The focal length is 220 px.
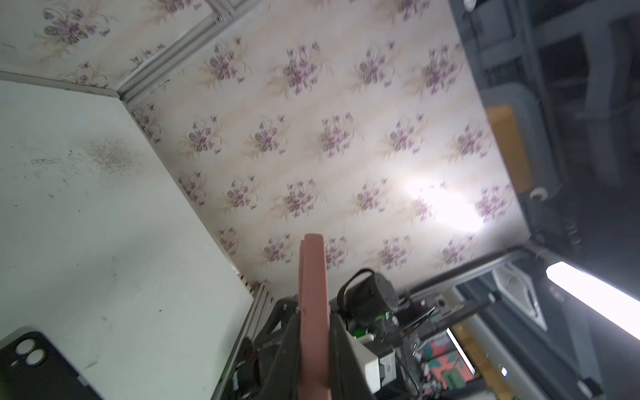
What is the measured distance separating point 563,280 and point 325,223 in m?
0.676

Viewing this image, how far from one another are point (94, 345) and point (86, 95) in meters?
0.554

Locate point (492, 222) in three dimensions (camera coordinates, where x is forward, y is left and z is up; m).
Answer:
(0.786, -0.620, -0.084)

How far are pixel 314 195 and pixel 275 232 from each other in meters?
0.198

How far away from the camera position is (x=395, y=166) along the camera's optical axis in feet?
2.478

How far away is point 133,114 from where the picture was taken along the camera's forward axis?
0.720 meters

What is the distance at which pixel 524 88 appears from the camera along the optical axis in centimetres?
183.3

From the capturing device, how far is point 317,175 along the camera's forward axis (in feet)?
2.525

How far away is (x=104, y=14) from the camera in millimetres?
465

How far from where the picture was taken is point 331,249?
2.759 ft

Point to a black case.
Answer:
(31, 360)

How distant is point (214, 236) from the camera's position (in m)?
0.807

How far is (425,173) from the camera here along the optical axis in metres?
0.758

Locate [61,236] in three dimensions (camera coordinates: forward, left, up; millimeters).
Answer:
(388, 440, -64)

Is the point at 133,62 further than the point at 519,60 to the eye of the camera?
No

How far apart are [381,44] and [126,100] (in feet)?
2.597

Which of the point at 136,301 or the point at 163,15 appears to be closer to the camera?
the point at 136,301

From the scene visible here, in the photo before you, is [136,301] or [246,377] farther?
[246,377]
